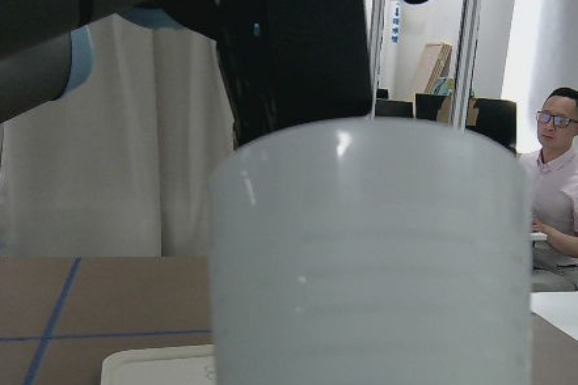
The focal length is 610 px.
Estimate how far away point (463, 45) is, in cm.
123.9
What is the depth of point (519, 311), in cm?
13.9
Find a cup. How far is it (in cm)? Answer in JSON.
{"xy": [370, 258], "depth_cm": 12.1}
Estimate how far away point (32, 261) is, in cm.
115.9
